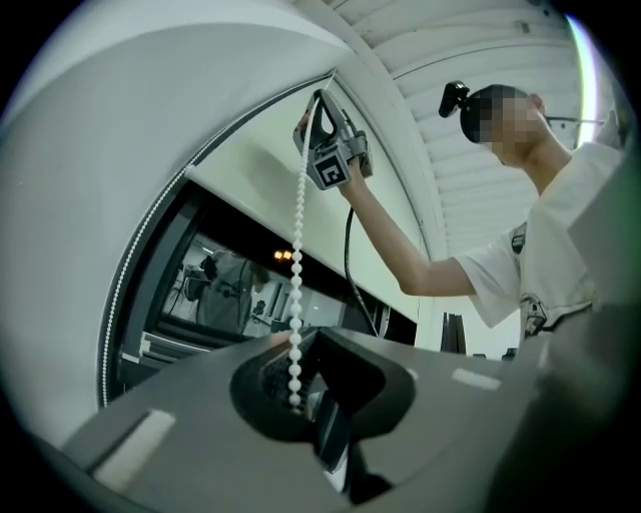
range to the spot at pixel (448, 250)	210.0 centimeters
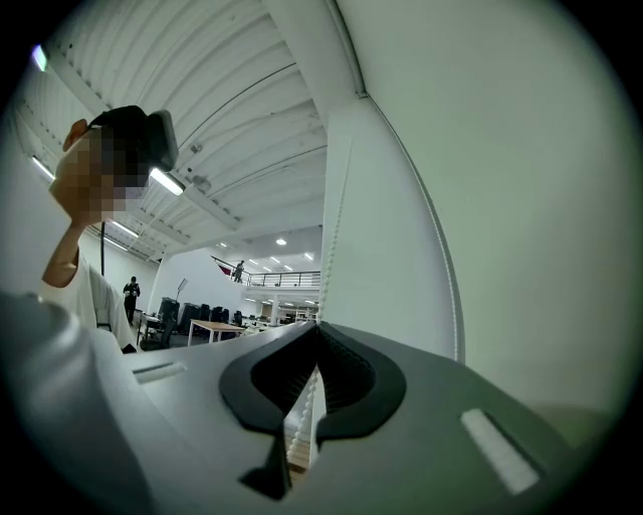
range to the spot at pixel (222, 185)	154.3 centimeters
